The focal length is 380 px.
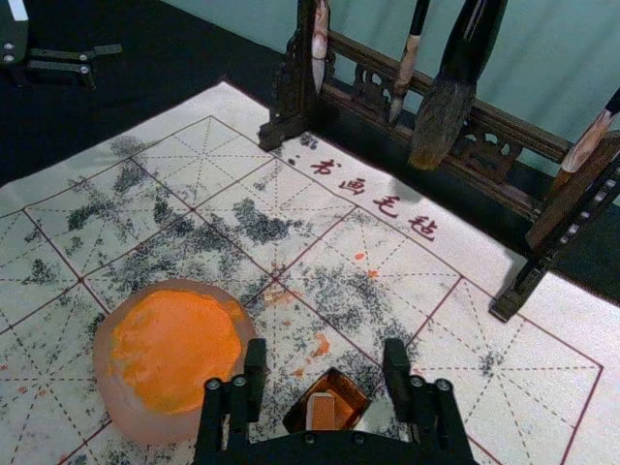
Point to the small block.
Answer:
(321,413)

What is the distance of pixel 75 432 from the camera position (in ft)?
0.698

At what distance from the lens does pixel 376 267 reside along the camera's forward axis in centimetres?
28.7

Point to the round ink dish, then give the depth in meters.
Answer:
(114,392), 0.213 meters

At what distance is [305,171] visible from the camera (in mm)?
355

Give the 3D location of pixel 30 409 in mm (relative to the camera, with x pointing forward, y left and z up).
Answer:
(219, 161, -103)

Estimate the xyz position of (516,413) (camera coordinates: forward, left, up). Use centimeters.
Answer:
(22.4, -12.4, -10.7)

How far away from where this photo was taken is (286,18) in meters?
0.470

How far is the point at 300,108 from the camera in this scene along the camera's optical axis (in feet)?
1.205

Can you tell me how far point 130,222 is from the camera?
1.020 ft

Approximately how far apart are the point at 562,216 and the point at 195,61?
1.452 ft

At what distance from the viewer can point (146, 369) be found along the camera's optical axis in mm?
221

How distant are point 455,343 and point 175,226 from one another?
0.744 ft

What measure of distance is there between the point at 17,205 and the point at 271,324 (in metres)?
0.242

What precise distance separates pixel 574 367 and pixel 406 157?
0.218 metres

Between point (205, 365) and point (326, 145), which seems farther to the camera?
point (326, 145)

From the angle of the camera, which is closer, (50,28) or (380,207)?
(380,207)

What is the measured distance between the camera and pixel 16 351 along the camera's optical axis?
0.788ft

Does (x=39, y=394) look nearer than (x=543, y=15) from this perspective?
Yes
